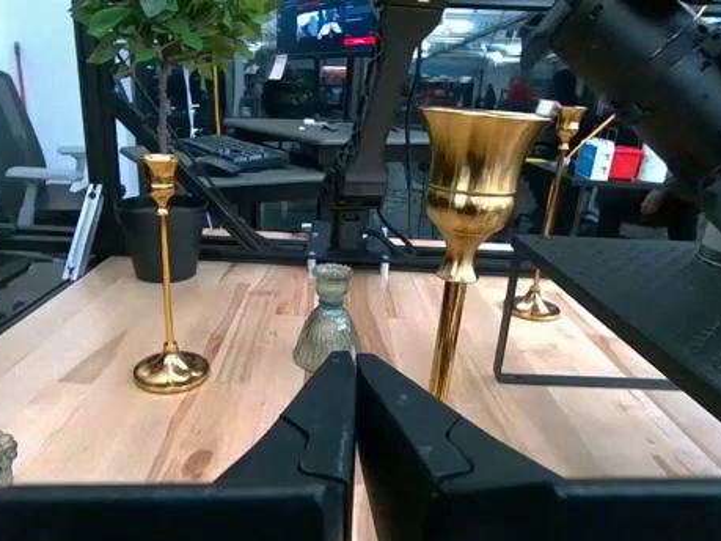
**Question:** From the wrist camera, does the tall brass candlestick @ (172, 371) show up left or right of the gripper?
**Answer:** left

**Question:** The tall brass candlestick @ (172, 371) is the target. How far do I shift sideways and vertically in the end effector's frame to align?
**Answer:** 5.4 in to the left / 6.9 in down

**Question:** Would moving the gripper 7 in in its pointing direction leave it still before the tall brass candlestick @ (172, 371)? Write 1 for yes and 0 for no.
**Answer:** 1

